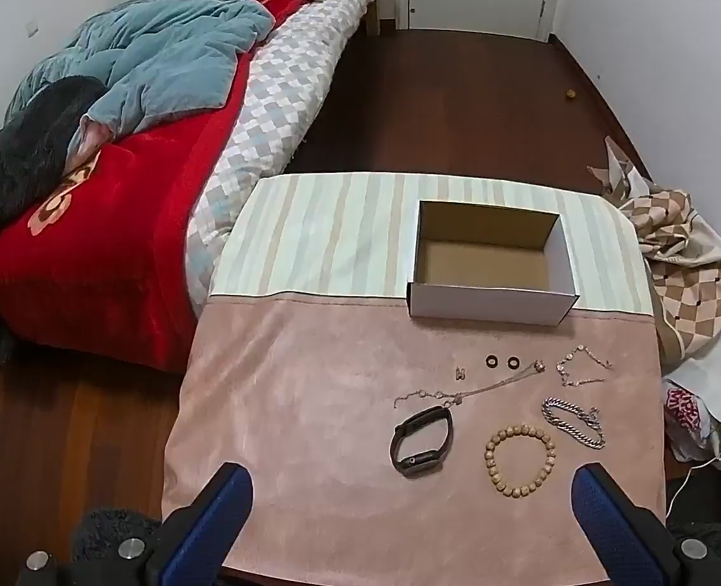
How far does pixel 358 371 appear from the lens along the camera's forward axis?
41.0 cm

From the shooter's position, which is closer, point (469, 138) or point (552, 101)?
point (469, 138)

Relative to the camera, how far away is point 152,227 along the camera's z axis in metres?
0.502

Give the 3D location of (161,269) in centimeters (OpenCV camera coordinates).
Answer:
(-28.7, -4.2, 51.0)

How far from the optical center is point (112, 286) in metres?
0.543

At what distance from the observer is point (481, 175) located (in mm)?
1199

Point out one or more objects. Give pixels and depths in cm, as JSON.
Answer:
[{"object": "unmade bed", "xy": [108, 131], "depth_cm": 67.3}, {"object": "floor", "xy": [458, 105], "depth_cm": 143.8}, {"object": "white walls", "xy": [692, 79], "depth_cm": 72.5}, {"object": "box", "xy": [492, 301], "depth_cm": 38.9}]

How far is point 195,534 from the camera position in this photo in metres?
0.073

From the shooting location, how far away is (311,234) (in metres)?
0.520

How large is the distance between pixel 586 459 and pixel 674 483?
60.4 cm

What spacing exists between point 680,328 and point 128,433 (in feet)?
4.463

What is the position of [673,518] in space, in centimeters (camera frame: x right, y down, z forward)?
(69.9, 48.7, 55.2)

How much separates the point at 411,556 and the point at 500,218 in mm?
387

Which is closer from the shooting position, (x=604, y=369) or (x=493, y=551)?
(x=493, y=551)

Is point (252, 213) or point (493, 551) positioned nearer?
point (493, 551)

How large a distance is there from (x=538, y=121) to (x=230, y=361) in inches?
58.70

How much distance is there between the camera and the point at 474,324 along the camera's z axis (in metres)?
0.426

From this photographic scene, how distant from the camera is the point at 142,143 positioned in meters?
0.642
